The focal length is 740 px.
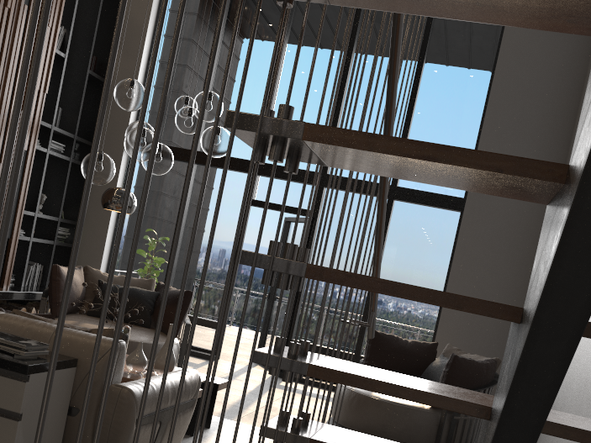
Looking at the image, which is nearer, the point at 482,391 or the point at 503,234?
the point at 482,391

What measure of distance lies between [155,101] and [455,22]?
384 cm

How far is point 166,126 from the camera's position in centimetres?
965

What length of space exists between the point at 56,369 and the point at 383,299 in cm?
600

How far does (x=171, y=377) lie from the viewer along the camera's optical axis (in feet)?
12.6

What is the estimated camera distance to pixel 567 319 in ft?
3.62

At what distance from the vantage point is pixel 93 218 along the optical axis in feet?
31.0

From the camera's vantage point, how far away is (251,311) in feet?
45.5

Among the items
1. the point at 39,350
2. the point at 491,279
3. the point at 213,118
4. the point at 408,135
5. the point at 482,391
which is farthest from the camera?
the point at 408,135

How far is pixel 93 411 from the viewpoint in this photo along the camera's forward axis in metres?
3.33

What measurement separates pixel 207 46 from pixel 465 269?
4.30 metres

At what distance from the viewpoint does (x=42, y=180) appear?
856 centimetres

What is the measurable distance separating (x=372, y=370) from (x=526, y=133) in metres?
7.12

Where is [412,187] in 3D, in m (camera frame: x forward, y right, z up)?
(8.86, 1.38, 0.40)

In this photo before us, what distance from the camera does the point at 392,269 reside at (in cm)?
880

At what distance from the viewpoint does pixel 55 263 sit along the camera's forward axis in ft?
31.1

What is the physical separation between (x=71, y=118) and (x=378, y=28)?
12.7 feet

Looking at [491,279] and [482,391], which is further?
[491,279]

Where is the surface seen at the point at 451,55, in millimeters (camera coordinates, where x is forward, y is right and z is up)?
(8934, 1828, 1925)

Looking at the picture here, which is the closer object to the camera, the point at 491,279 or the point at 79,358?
the point at 79,358

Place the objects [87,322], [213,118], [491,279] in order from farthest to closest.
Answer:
[491,279]
[87,322]
[213,118]

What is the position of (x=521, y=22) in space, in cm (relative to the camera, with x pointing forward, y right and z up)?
(115, 34, 29)

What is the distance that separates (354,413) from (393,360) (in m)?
1.04
